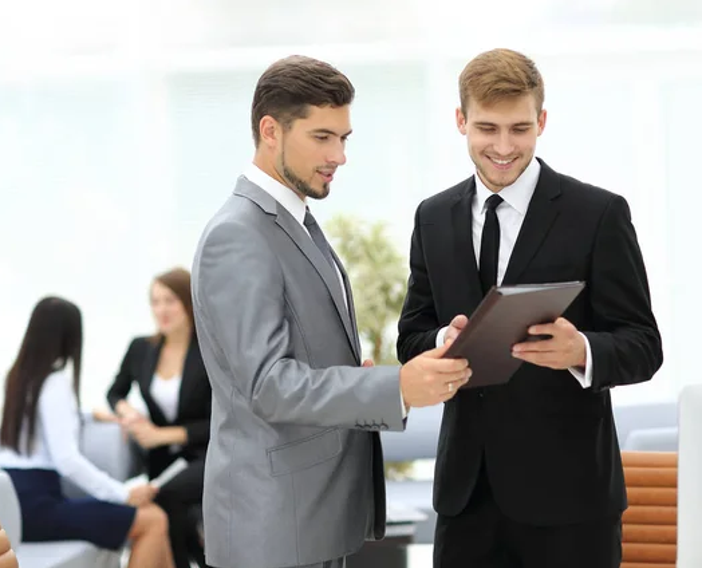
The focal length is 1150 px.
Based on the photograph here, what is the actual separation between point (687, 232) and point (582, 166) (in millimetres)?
849

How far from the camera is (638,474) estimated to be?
3.44 meters

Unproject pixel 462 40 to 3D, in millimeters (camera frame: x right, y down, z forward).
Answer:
(749, -1628, 7675)

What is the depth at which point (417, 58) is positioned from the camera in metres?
7.73

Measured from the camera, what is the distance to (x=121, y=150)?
784 cm

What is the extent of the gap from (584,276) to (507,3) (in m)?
5.54

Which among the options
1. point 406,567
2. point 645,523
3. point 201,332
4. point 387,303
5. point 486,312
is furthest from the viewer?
point 387,303

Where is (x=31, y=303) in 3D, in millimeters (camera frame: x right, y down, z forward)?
(-2196, 133, 7883)

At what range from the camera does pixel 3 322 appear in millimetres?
7848

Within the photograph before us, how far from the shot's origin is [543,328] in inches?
85.6

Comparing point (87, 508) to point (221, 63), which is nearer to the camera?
point (87, 508)

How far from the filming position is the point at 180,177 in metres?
7.79

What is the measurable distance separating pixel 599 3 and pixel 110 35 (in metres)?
3.28

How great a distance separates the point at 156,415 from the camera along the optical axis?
5.29 metres

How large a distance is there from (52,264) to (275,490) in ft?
19.5

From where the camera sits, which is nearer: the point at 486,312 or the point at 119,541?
the point at 486,312

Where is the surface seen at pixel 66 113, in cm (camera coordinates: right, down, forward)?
(-195, -117, 784)

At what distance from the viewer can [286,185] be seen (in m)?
2.39

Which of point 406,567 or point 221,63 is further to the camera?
point 221,63

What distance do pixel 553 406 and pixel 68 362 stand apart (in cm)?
297

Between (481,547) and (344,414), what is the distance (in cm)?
51

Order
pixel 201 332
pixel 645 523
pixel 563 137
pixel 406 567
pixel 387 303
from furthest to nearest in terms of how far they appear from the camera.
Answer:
pixel 563 137
pixel 387 303
pixel 406 567
pixel 645 523
pixel 201 332

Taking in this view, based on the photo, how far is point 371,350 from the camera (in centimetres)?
644
